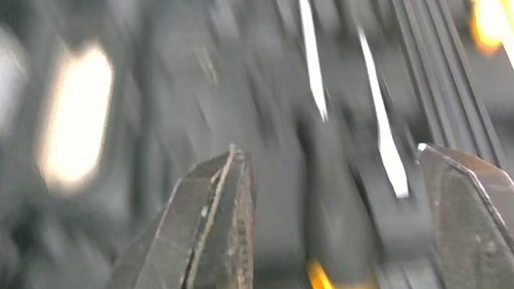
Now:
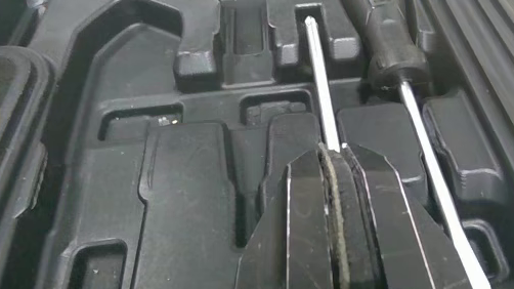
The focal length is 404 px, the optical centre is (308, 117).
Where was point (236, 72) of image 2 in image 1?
[252, 31]
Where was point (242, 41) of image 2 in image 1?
[255, 8]
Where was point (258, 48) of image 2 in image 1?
[267, 14]
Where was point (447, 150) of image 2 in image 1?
[386, 85]
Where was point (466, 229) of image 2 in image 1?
[395, 132]
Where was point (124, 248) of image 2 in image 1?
[190, 143]
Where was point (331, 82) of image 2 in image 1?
[317, 37]
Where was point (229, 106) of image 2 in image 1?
[249, 55]
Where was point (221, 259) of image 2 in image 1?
[251, 146]
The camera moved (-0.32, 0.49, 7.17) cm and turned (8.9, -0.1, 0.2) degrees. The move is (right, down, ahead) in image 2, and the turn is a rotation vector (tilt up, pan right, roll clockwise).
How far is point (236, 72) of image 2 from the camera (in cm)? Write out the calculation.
Match in image 1: (252, 31)
Lens distortion: small
Corrected for the turn = (252, 31) rotated by (-8.9, 0.1, -0.2) degrees = (254, 95)
Disparity in y = 95 - 72 = 23 px
Pixels from centre = 95 - 117 = -22 px
Depth = (focal length * move down - pixels from centre * move ahead) / disparity = (404 * 0.49 - (-22) * 7.17) / 23 = (197.96 - (-157.74)) / 23 = 355.7 / 23 = 15.5 cm
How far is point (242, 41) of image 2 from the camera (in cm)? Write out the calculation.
Match in image 1: (255, 8)
Lens distortion: small
Corrected for the turn = (255, 8) rotated by (-8.9, 0.1, -0.2) degrees = (257, 73)
Disparity in y = 73 - 41 = 32 px
Pixels from centre = 73 - 117 = -44 px
Depth = (focal length * move down - pixels from centre * move ahead) / disparity = (404 * 0.49 - (-44) * 7.17) / 32 = (197.96 - (-315.48)) / 32 = 513.44 / 32 = 16.0 cm
